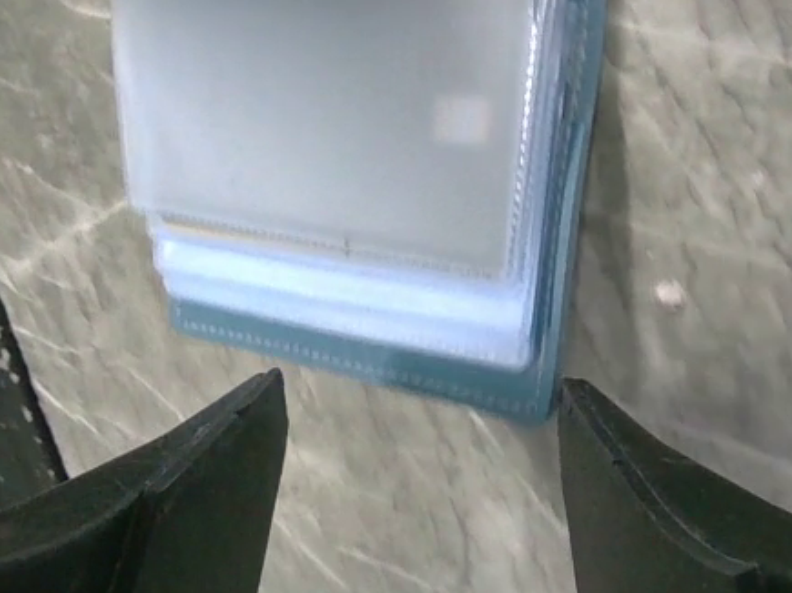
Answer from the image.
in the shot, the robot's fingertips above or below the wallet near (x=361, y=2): Below.
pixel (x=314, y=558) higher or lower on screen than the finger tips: Lower.
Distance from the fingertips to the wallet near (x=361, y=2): 7.3 centimetres.
